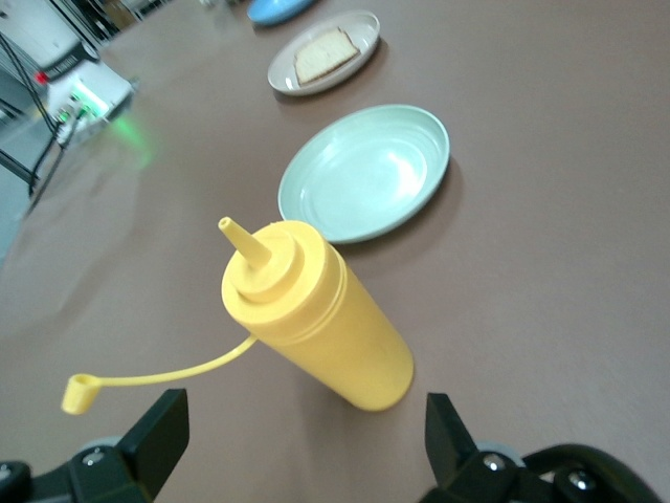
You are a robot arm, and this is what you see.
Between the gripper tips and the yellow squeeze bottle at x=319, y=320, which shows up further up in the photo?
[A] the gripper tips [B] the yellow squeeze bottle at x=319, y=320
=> B
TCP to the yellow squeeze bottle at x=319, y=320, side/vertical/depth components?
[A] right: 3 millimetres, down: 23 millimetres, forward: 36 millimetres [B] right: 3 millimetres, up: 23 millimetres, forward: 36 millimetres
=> B
